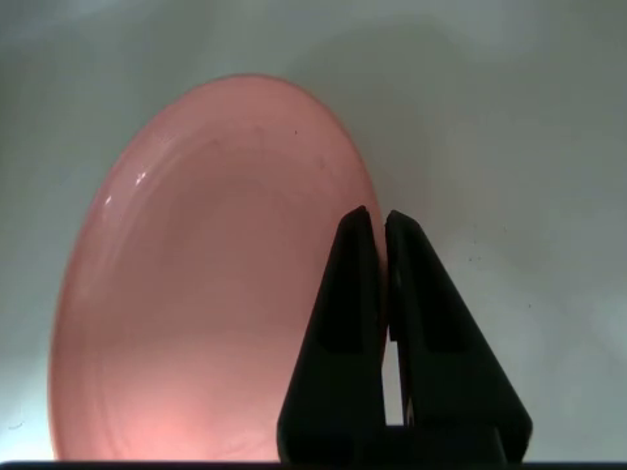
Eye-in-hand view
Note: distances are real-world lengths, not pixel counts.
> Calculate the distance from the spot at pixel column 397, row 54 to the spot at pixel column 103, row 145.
0.203 m
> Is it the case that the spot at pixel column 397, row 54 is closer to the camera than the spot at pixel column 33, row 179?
Yes
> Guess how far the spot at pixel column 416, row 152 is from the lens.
0.179 m
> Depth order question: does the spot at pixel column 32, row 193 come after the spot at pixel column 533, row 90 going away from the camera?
Yes
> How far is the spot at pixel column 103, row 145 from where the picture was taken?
0.299 m
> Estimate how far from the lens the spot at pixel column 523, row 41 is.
0.182 m
